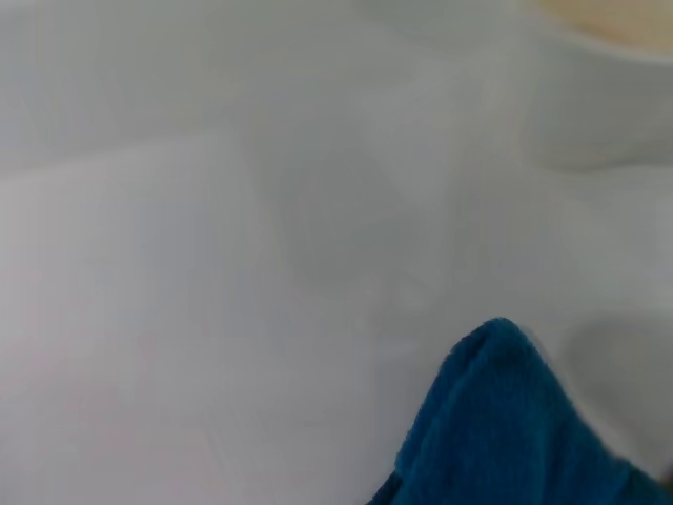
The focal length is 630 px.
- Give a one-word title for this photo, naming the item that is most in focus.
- Cloth
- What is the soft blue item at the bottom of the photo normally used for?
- Wiping or drying things
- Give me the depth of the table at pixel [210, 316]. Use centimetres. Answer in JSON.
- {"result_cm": 24.3}
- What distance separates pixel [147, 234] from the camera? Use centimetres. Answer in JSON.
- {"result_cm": 25.3}
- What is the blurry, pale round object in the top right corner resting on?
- A white surface
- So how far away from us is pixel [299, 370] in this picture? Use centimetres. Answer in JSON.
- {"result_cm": 23.7}
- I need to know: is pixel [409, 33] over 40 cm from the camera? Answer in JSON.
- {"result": false}
